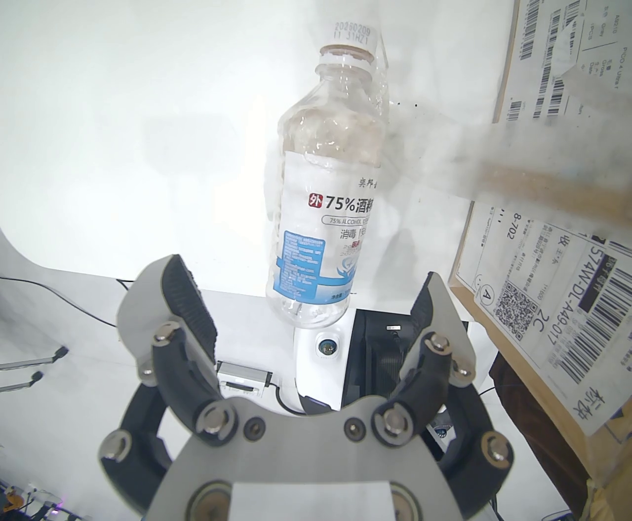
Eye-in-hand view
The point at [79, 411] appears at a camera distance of 55.0 inches.
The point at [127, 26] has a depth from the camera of 5.5 inches.
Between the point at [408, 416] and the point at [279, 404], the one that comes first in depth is the point at [408, 416].
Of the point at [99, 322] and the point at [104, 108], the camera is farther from the point at [99, 322].
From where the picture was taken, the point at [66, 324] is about 45.6 inches away.
